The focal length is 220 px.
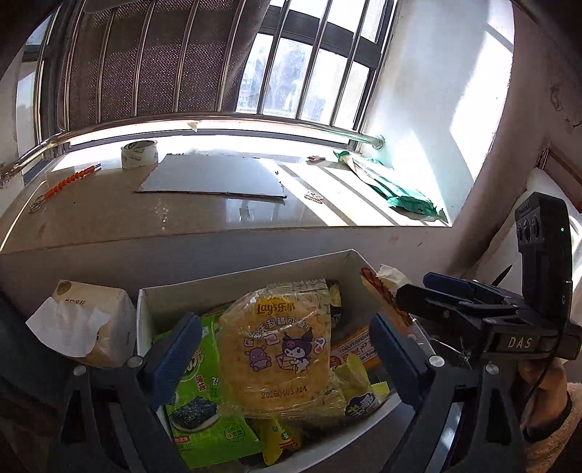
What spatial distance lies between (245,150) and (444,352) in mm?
1344

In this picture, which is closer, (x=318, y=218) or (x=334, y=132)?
(x=318, y=218)

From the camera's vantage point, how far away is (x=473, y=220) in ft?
1.879

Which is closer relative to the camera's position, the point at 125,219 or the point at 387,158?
the point at 125,219

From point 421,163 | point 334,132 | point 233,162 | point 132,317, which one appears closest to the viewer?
point 132,317

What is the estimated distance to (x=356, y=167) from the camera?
615 mm

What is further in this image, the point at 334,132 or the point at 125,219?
the point at 334,132

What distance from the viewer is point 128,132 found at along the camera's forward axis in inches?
20.63

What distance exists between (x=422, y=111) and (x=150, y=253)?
2.779ft

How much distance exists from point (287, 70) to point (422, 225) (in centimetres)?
57.6

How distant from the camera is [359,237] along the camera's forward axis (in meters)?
0.401

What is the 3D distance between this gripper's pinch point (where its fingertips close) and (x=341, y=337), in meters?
0.215

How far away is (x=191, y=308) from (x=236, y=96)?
0.606 m

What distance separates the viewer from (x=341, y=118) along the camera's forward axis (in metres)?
0.710

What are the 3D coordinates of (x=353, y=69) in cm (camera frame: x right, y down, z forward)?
(24.2, -66.0, 58.2)

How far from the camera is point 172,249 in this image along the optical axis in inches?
10.85

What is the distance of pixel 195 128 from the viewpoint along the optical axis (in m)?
0.558

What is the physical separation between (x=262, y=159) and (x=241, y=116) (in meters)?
0.178

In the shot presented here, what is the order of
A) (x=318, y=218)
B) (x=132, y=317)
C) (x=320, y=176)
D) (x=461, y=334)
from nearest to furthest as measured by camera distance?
(x=461, y=334)
(x=132, y=317)
(x=318, y=218)
(x=320, y=176)

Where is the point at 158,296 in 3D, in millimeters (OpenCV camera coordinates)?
(-136, 47, 207)

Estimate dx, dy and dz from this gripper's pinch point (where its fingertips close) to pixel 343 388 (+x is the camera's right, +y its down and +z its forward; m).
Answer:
(0.052, 0.090, 0.043)

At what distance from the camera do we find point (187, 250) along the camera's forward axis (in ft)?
0.938

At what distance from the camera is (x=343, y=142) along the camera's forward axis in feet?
2.863

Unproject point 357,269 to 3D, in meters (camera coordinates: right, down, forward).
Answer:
(0.103, 0.026, 0.315)

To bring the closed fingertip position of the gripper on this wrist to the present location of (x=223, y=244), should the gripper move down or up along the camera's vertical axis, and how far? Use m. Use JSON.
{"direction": "up", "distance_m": 0.045}

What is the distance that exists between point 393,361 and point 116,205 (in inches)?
16.04

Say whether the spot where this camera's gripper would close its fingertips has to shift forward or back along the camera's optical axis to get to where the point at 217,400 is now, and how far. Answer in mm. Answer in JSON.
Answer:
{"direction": "forward", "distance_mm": 24}
